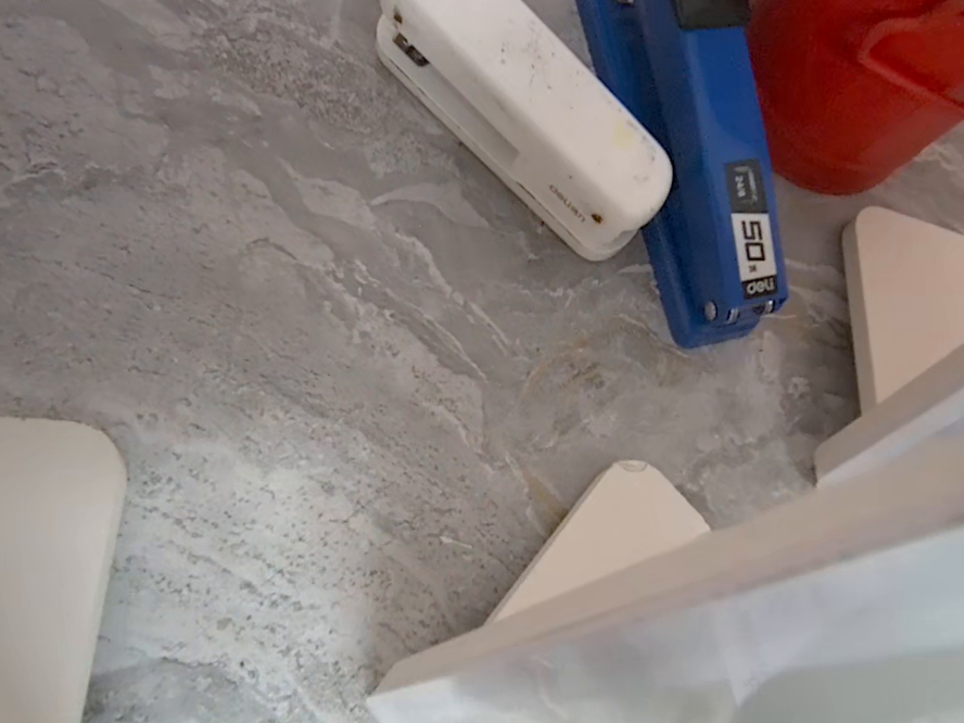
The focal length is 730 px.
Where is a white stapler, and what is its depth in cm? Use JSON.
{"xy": [516, 87], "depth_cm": 21.2}
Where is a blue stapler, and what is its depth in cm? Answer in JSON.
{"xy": [700, 119], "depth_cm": 21.9}
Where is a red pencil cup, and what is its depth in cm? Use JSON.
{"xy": [912, 11], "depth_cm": 20.3}
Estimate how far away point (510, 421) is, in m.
0.231
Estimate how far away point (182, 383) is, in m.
0.208
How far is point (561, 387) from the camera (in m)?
0.238
